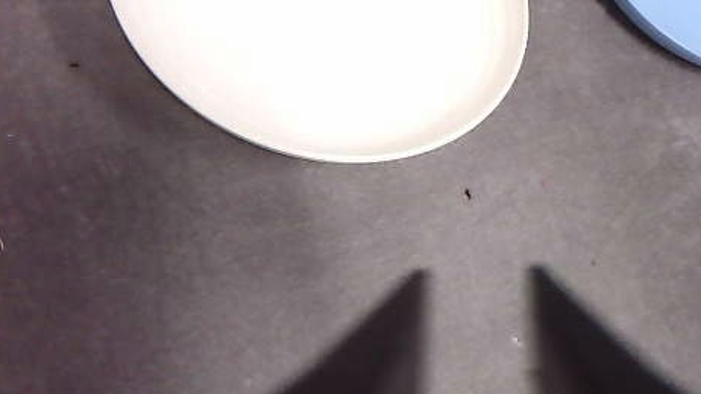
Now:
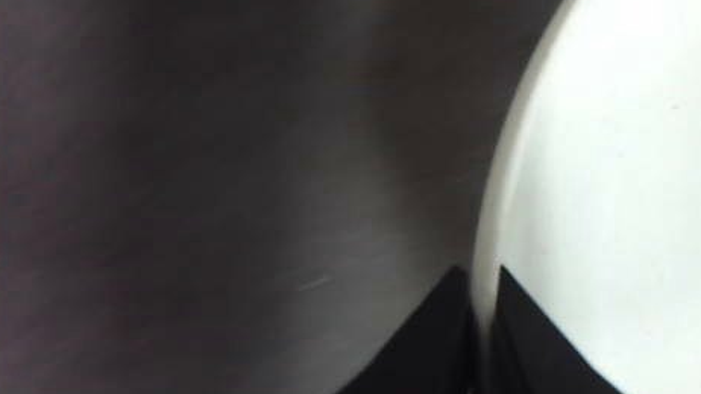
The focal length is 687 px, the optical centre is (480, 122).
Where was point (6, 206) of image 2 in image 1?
out of view
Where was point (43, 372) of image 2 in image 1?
out of view
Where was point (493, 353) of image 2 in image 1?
on the gripper
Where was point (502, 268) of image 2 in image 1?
on the gripper
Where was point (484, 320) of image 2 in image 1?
on the gripper
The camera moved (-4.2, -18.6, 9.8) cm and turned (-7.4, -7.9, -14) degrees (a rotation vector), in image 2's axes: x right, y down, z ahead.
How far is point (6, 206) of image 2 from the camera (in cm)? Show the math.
Match in image 1: out of view, so can't triangulate
Depth by eye: about 19.9 cm
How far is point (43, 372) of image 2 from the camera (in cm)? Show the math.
Match in image 1: out of view, so can't triangulate
Depth by eye: about 19.4 cm
